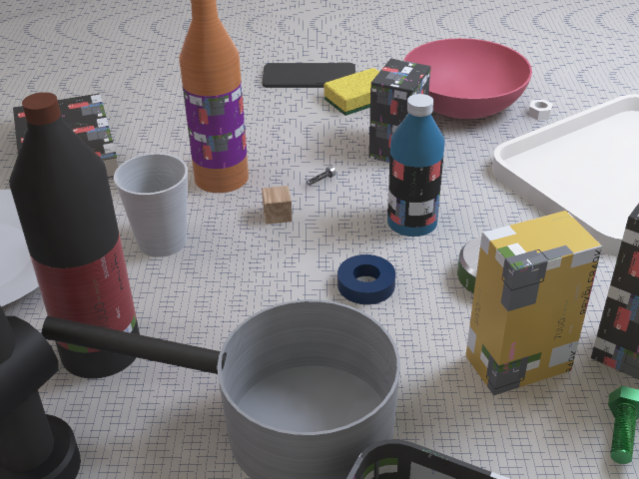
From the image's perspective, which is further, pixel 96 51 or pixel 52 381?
pixel 96 51

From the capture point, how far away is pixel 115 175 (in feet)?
3.366

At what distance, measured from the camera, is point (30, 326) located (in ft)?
2.416

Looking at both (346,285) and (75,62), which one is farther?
(75,62)

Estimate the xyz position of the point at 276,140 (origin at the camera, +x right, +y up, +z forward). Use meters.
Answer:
(-0.064, 0.147, 1.278)

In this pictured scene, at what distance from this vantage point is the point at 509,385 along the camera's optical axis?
888 millimetres

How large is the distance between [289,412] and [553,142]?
24.55 inches

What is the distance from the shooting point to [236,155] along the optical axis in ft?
3.769

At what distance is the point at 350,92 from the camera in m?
1.327

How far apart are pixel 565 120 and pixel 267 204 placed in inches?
18.63

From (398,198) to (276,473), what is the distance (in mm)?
412

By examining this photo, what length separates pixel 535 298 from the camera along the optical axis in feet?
2.680

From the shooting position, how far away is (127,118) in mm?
1333

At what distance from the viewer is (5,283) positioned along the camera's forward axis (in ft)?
3.375

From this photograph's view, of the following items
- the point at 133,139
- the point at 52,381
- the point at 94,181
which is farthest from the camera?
the point at 133,139

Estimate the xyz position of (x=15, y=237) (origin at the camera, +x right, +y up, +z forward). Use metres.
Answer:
(-0.388, 0.003, 1.100)

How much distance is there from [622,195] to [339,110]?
1.441 feet
